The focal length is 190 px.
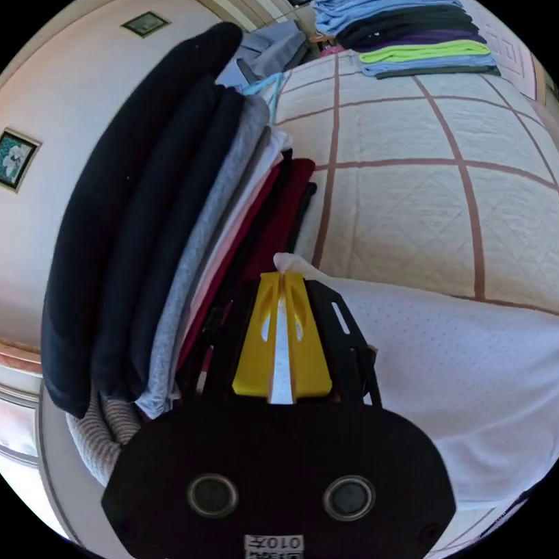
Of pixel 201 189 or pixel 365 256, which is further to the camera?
pixel 365 256

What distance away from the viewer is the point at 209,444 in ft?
0.131

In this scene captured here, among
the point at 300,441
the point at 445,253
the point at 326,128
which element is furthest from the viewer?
the point at 326,128

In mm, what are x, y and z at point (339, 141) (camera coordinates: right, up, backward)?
(127, 289, -330)

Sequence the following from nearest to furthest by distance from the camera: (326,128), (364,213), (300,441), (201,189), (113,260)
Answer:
1. (300,441)
2. (113,260)
3. (201,189)
4. (364,213)
5. (326,128)

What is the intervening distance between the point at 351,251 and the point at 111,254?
284mm

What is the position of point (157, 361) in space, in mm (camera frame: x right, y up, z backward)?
(-117, -80, -152)

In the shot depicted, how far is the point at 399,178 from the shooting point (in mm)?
247

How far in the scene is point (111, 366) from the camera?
0.125m

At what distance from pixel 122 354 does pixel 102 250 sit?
3.77 inches

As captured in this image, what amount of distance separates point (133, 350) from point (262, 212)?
0.217 meters

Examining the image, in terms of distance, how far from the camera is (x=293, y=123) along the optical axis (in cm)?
42.8

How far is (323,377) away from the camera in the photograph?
6.6cm

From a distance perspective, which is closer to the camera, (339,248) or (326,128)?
(339,248)

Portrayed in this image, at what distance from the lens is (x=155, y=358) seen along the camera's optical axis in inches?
5.96

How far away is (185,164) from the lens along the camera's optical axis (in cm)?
12.0

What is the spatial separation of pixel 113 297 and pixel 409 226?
0.343m

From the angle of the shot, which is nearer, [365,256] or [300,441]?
[300,441]

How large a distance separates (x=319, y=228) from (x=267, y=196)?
113 millimetres

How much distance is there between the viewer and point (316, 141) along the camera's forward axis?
364 mm

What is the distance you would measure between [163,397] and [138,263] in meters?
0.145

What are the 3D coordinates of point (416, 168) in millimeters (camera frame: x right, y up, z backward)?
(223, 177, -232)

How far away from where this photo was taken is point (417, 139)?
9.26 inches
